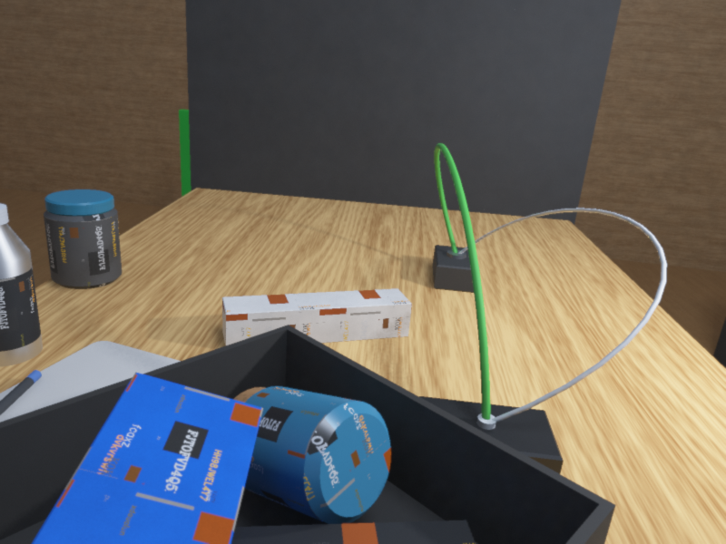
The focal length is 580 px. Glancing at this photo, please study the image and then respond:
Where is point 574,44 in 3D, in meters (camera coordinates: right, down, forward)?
(0.391, -0.419, 1.064)

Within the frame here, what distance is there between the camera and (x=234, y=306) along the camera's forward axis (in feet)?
1.88

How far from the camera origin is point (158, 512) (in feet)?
0.72

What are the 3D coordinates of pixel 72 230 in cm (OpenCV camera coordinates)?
(-32.6, -4.6, 64.8)

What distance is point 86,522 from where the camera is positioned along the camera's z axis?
0.21m

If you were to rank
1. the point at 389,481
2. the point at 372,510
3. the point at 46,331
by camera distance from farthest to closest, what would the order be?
1. the point at 46,331
2. the point at 389,481
3. the point at 372,510

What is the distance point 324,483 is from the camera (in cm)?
30.3

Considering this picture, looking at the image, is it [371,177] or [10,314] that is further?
[371,177]

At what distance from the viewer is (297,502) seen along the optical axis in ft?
1.02

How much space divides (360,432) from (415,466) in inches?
2.97

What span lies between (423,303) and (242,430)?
0.46 m

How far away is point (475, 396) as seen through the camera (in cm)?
52.2

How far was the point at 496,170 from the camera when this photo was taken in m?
1.15

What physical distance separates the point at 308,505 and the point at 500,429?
0.18 m

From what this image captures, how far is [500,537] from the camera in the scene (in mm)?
340

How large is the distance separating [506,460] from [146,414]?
19.5 centimetres

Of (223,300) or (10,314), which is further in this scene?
(223,300)
